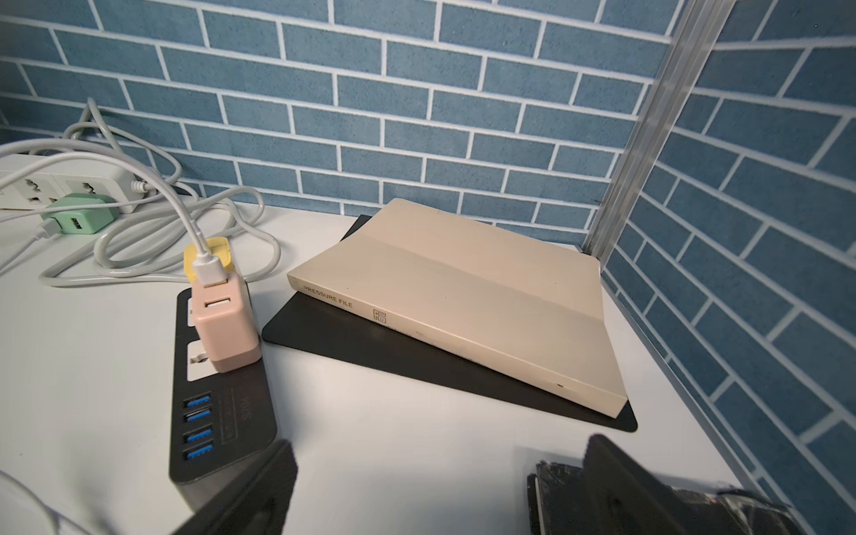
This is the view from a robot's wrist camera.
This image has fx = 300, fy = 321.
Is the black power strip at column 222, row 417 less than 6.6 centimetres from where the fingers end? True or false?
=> False
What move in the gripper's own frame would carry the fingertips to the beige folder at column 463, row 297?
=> 3.3 centimetres to the right; 6.7 centimetres down; 19.9 centimetres forward
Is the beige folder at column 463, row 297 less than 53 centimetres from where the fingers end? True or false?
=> True
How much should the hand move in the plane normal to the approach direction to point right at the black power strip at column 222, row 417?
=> 11.6 centimetres to the left; 5.4 centimetres down
